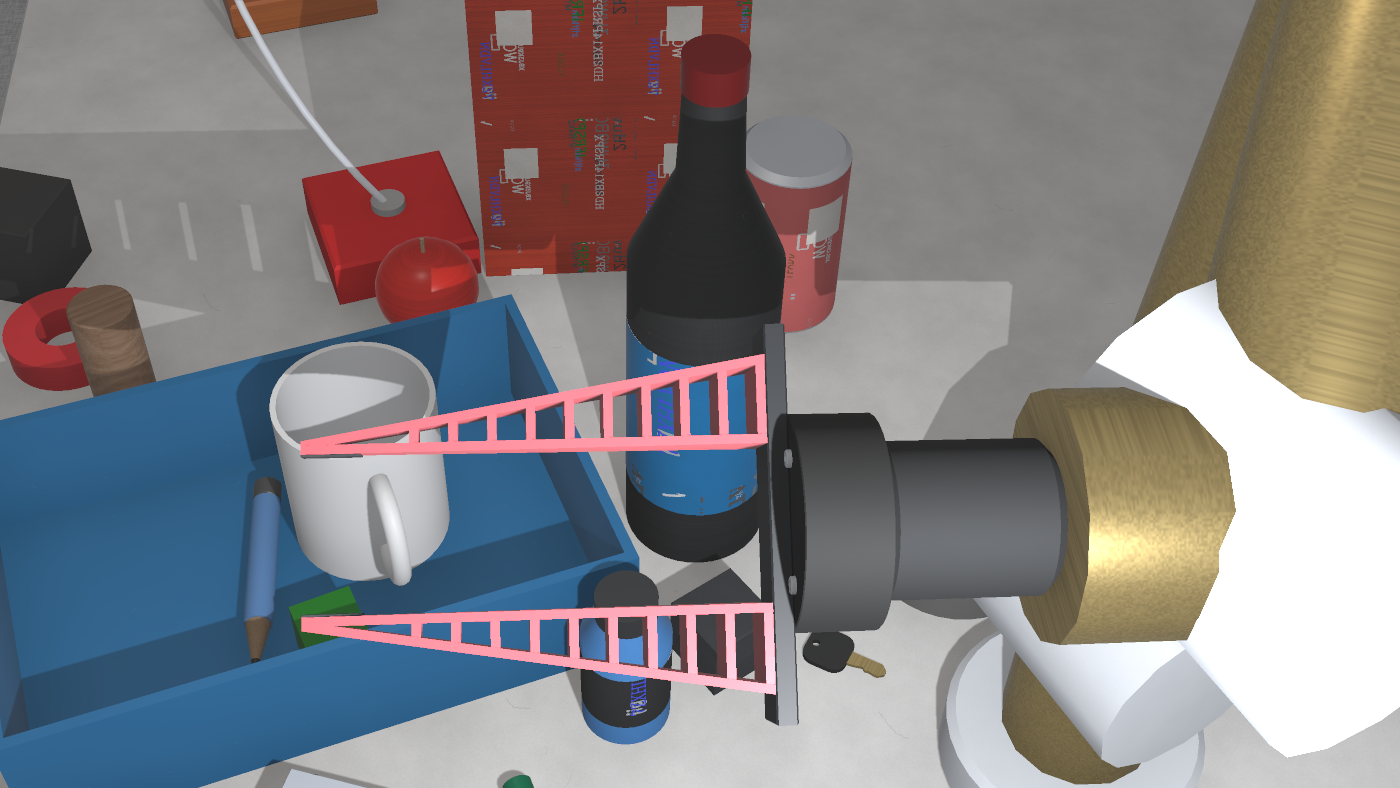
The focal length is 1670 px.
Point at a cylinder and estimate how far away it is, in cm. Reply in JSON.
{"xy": [109, 339], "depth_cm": 90.1}
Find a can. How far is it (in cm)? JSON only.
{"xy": [803, 207], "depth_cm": 95.3}
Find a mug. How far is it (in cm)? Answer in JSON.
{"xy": [369, 485], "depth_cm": 82.8}
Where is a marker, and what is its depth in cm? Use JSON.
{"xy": [262, 564], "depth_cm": 87.1}
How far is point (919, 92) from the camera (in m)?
1.208
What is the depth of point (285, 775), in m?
0.806
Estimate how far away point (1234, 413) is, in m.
0.450
